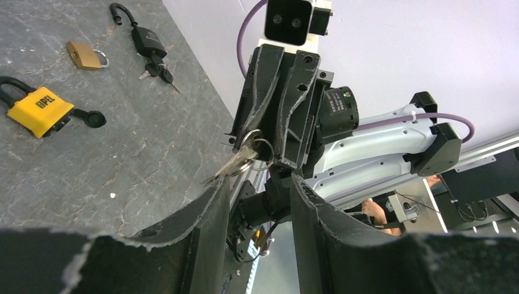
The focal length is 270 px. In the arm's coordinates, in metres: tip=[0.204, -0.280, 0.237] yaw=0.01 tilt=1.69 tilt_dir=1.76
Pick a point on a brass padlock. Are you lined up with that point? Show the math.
Brass padlock: pixel (83, 55)
Going straight down, the gripper lands at: (38, 287)
Offset right in the image ~ -0.122 m (as if seen from straight overhead; perspective puts the point's pixel right of the landing spot)
Offset up in the image ~ 0.253 m
Image right, in the arm's axes = (cos(yaw), sin(yaw)) = (cos(0.01), sin(0.01)) = (1.000, 0.010)
Image up, in the arm's axes = (-sin(yaw), cos(yaw)) = (-0.010, 1.000)
Move = offset right * image right + offset up * image up = -0.122 * (1.000, 0.010) + 0.253 * (-0.010, 1.000) = (-0.125, 0.252) m
New position = tip + move = (0.204, -0.280) + (-0.125, 0.252) = (0.079, -0.028) m
Distance to move = sqrt((-0.125)**2 + 0.252**2) = 0.281 m
Lined up (within 0.02 m)? 0.281 >= 0.02, so no
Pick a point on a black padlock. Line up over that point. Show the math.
Black padlock: pixel (148, 45)
Going straight down, the gripper lands at: (38, 287)
Offset right in the image ~ -0.079 m (as if seen from straight overhead; perspective puts the point's pixel right of the landing spot)
Offset up in the image ~ 0.393 m
Image right, in the arm's axes = (cos(yaw), sin(yaw)) = (cos(0.01), sin(0.01)) = (1.000, 0.010)
Image up, in the arm's axes = (-sin(yaw), cos(yaw)) = (-0.010, 1.000)
Move = offset right * image right + offset up * image up = -0.079 * (1.000, 0.010) + 0.393 * (-0.010, 1.000) = (-0.083, 0.392) m
New position = tip + move = (0.204, -0.280) + (-0.083, 0.392) = (0.121, 0.112) m
Distance to move = sqrt((-0.083)**2 + 0.392**2) = 0.401 m
Lined up before the move (within 0.02 m)? 0.401 >= 0.02, so no
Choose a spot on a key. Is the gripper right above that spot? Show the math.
Key: pixel (166, 76)
Going straight down, the gripper lands at: (38, 287)
Offset right in the image ~ -0.017 m (as if seen from straight overhead; perspective puts the point's pixel right of the landing spot)
Offset up in the image ~ 0.395 m
Image right, in the arm's axes = (cos(yaw), sin(yaw)) = (cos(0.01), sin(0.01)) = (1.000, 0.010)
Image up, in the arm's axes = (-sin(yaw), cos(yaw)) = (-0.010, 1.000)
Move = offset right * image right + offset up * image up = -0.017 * (1.000, 0.010) + 0.395 * (-0.010, 1.000) = (-0.021, 0.395) m
New position = tip + move = (0.204, -0.280) + (-0.021, 0.395) = (0.183, 0.115) m
Distance to move = sqrt((-0.021)**2 + 0.395**2) = 0.396 m
Lined up (within 0.02 m)? 0.396 >= 0.02, so no
